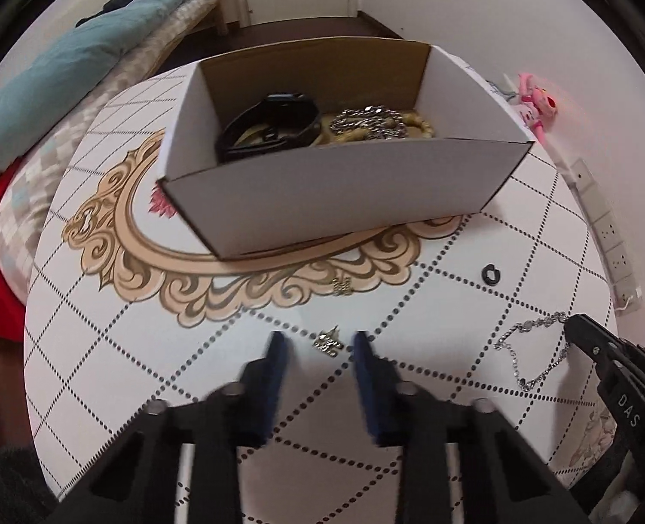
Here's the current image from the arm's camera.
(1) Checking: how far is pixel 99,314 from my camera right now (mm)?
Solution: 127 millimeters
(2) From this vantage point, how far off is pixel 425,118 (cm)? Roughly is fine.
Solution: 19 centimeters
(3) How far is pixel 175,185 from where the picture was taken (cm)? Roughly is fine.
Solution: 8 centimeters
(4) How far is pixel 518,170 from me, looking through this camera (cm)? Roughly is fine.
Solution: 18 centimeters
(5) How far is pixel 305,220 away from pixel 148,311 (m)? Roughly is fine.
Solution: 0.11 meters
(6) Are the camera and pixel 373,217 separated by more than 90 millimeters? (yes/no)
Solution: Yes
